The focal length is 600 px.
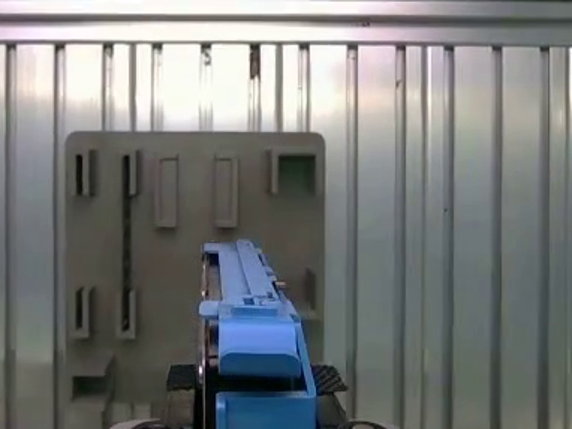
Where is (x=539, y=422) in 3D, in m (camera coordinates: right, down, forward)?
(0.207, 0.170, 0.533)

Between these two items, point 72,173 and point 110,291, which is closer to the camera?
point 72,173

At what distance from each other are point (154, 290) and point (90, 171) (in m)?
0.107

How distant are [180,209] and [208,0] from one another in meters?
0.171

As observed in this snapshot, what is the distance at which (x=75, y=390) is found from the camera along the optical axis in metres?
0.443

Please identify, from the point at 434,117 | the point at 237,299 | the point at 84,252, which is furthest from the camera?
the point at 434,117

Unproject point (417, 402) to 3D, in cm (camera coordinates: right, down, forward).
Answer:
(10.6, 15.4, 51.9)

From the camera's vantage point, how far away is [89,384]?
1.481 feet

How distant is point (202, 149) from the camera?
1.535 feet

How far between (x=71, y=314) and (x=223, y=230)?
134mm

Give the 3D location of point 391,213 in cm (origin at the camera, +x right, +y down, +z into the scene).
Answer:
(8.5, -0.1, 50.4)

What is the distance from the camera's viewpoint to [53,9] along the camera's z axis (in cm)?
45.2

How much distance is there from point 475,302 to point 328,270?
124 millimetres

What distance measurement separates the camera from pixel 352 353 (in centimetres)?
50.9

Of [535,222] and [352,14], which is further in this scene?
[535,222]

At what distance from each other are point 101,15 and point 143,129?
0.326ft

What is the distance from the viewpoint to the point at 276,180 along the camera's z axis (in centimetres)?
44.4

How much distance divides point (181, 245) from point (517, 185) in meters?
0.280

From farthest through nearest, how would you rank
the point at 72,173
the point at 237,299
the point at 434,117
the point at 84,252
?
the point at 434,117
the point at 84,252
the point at 72,173
the point at 237,299

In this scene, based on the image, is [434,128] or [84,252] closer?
[84,252]

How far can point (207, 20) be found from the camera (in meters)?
0.474

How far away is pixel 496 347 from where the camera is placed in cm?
52.4

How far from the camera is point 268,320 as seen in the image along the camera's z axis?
14.0 centimetres
